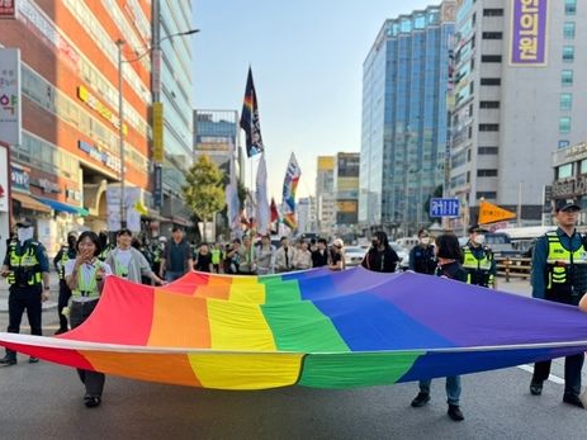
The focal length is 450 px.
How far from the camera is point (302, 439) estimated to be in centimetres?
392

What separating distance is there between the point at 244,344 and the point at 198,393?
4.99 feet

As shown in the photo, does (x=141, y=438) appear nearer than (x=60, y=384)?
Yes

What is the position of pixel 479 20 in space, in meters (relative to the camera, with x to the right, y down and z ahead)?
(25.22, -27.07, 63.60)

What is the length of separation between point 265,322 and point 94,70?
32245 mm

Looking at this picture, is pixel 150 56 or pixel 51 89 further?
pixel 150 56

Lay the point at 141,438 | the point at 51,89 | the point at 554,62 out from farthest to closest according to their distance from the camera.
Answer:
1. the point at 554,62
2. the point at 51,89
3. the point at 141,438

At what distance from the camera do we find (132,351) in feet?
9.22

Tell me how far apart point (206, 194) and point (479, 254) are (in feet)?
140

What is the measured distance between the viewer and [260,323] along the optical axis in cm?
453

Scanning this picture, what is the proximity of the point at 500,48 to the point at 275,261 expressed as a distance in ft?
210

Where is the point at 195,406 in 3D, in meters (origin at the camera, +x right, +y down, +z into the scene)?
(-1.00, 1.90, 4.57)

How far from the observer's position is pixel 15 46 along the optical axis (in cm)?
2058

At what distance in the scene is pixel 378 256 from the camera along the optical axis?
8420 mm

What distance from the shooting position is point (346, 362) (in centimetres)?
289

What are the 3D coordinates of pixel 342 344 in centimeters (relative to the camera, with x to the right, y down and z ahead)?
(39, 101, 372)

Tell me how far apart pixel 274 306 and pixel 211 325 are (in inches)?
50.1

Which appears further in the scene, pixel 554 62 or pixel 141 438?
pixel 554 62

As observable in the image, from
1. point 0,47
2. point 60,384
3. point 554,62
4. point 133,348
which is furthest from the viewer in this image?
point 554,62

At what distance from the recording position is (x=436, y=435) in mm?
4082

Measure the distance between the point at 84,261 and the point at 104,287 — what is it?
0.66 m

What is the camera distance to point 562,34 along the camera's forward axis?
63468mm

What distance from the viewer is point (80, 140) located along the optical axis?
95.4 feet
